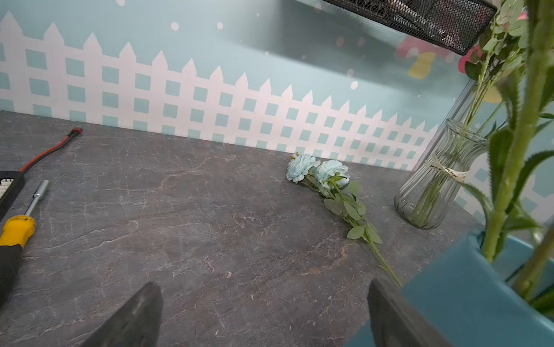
Depth to the spot at pixel (42, 89), please. (in cm) Round it. Don't use digits.
forty-five centimetres
I need to know if the spot at pixel (168, 188) is closer than 70 centimetres to the camera. (Y/N)
Y
Estimate how far from the lens the spot at pixel (266, 18) is. (in cm) Round it. Don't use digits.
fifty-one centimetres
In the actual world, the spot at pixel (66, 83) is how far from the spot at pixel (42, 89)? (in cm) Round it. Don't use digits.
five centimetres
